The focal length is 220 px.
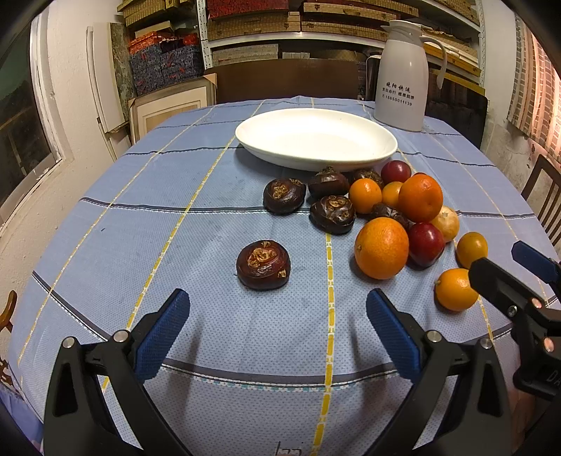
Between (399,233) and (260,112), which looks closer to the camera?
(399,233)

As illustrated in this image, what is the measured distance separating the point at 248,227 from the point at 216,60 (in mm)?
1310

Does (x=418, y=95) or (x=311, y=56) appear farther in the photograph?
(x=311, y=56)

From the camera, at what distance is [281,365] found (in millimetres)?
118

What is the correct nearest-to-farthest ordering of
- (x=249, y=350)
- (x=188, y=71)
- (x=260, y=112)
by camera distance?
(x=249, y=350) → (x=260, y=112) → (x=188, y=71)

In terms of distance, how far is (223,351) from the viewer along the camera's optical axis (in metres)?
0.13

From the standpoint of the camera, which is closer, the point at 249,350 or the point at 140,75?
the point at 249,350

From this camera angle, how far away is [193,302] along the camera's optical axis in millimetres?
154

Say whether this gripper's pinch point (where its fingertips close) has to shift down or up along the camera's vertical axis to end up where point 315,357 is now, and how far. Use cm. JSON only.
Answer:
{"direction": "down", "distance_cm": 4.6}

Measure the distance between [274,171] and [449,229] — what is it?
223 mm

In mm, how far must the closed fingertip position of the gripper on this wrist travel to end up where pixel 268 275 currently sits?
21

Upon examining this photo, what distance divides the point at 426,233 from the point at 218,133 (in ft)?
1.38

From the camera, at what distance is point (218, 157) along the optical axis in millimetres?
328

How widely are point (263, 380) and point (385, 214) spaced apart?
0.16 m

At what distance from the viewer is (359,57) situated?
90.5cm

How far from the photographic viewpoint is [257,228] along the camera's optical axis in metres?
0.21

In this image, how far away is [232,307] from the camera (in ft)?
0.49

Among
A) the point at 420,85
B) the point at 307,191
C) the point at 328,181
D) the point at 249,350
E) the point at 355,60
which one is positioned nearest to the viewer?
the point at 249,350

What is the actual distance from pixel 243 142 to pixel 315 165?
10.1 cm

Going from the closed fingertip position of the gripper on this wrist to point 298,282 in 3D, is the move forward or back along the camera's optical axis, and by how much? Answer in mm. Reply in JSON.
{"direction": "forward", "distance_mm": 33}

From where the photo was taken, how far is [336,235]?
0.20m

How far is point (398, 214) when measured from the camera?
0.541 ft

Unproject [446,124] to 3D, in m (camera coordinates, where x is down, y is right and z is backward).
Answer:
(-0.341, 0.541, -0.467)

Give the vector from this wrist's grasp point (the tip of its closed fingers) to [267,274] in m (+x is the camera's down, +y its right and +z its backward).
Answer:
(-0.004, -0.007, -0.020)

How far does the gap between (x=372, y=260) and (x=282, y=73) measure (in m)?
1.23

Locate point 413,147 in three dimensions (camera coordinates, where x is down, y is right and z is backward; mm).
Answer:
(-166, 271, -343)

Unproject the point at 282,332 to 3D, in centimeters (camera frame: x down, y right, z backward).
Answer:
(6.9, 0.3, -13.6)
